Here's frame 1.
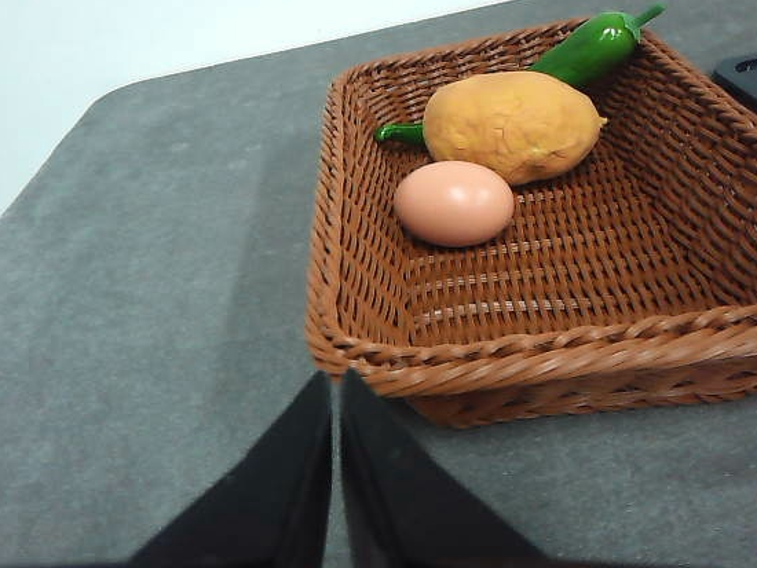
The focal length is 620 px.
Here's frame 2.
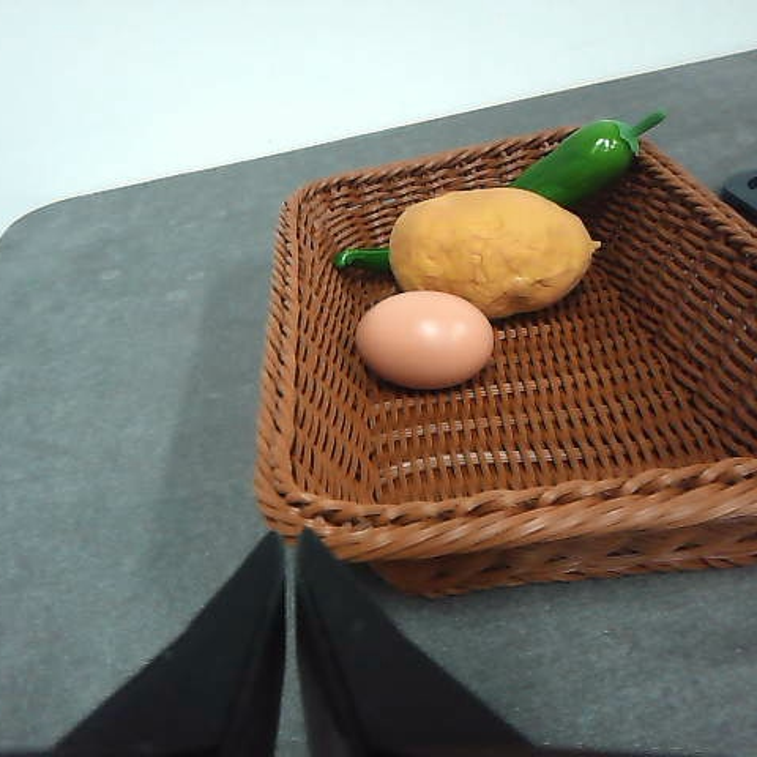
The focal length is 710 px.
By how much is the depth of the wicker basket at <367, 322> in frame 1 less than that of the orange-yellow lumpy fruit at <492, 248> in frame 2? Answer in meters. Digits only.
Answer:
0.071
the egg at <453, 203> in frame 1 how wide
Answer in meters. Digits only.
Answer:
0.059
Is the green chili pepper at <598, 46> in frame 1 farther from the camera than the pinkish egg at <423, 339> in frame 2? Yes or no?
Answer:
yes
